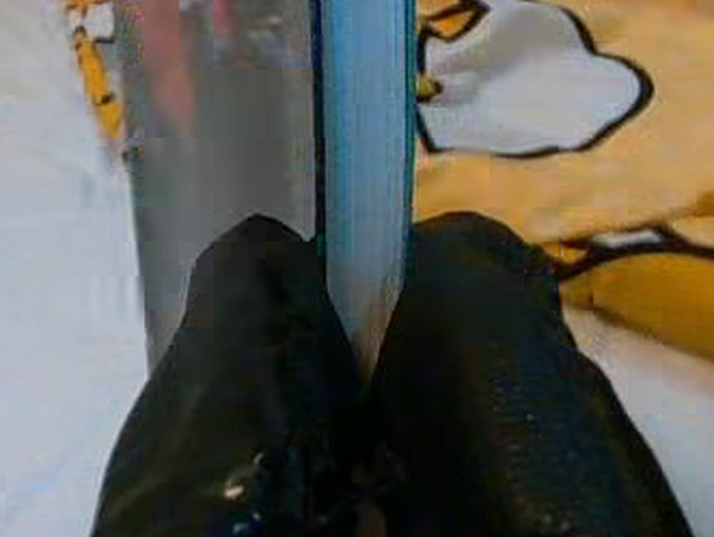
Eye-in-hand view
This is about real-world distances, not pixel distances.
Euclidean pixel column 98, row 139–pixel column 482, row 93: 21.3 cm
farther from viewpoint pixel column 482, row 93 vs pixel column 337, row 233: pixel column 482, row 93
front-most of pixel column 339, row 98, pixel column 281, row 197: pixel column 339, row 98
